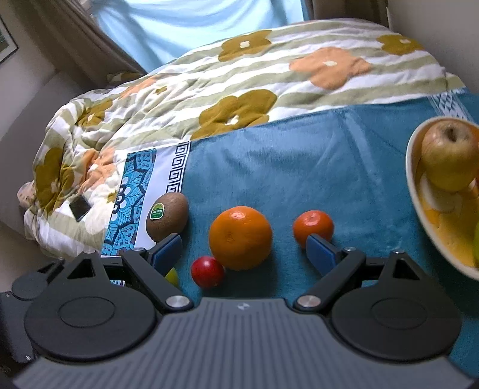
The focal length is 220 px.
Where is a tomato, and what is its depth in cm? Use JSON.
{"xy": [207, 271], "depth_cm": 19.6}
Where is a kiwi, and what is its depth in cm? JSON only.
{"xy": [167, 216], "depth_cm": 23.2}
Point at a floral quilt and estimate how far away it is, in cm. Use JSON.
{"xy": [209, 89], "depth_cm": 81.4}
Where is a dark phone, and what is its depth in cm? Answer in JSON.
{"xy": [79, 207], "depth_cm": 67.5}
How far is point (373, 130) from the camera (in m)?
0.248
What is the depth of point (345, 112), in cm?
27.8
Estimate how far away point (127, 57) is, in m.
1.245
